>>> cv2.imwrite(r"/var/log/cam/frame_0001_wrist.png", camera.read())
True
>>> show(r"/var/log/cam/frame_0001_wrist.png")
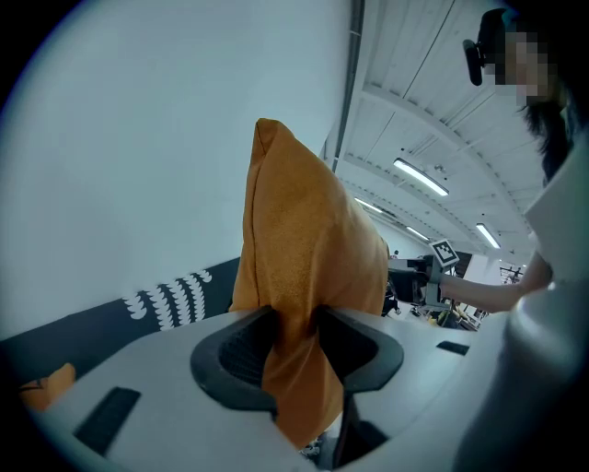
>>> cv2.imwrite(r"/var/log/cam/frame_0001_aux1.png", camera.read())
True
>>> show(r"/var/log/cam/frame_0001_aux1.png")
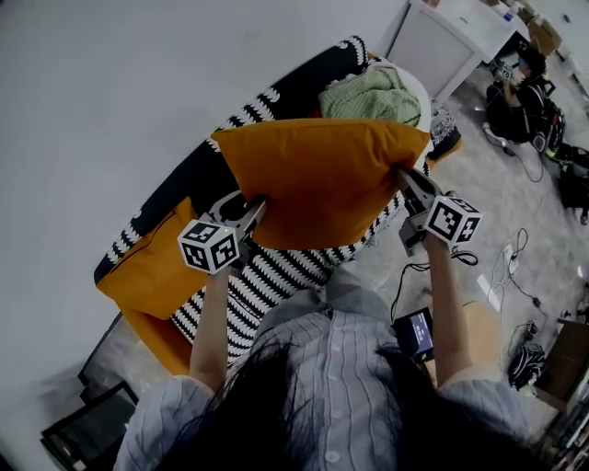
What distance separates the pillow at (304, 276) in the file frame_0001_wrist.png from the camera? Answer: ~0.11m.
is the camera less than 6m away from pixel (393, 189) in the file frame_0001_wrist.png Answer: Yes.
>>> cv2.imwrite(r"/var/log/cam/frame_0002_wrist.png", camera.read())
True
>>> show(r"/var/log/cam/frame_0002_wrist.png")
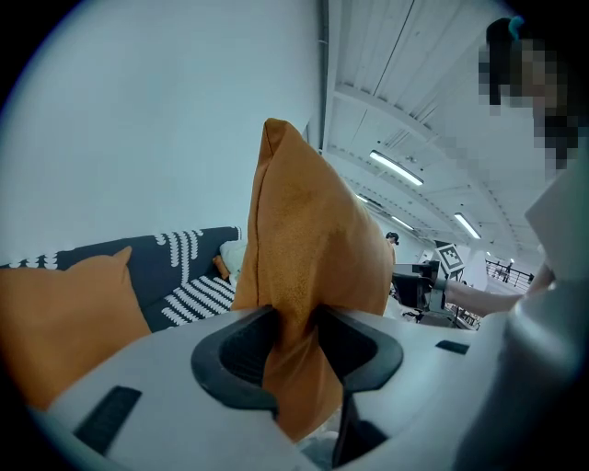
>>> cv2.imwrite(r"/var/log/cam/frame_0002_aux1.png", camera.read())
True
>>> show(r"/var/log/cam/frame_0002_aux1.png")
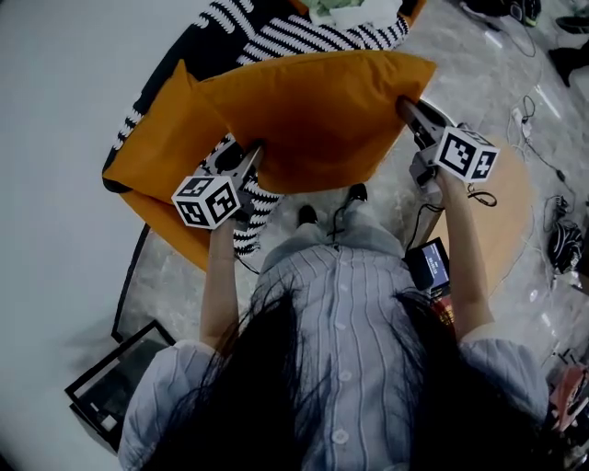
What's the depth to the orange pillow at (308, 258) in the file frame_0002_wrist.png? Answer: ~0.10m.
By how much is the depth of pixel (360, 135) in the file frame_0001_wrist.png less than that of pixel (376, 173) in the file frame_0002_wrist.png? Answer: 0.93m.
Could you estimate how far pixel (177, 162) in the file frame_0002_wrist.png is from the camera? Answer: ~0.45m.
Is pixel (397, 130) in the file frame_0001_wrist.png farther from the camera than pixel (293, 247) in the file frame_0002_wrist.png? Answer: Yes.
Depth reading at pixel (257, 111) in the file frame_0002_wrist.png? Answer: ~0.72m.
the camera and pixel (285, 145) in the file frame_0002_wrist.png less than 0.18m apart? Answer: Yes.
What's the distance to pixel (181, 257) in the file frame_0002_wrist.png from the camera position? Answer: ~0.60m.
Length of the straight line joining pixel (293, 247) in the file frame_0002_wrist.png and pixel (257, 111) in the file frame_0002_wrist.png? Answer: ~1.08m.
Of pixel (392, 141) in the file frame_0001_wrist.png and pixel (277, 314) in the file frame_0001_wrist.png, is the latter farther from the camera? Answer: No.
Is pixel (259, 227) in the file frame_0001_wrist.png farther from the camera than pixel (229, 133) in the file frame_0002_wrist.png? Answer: No.
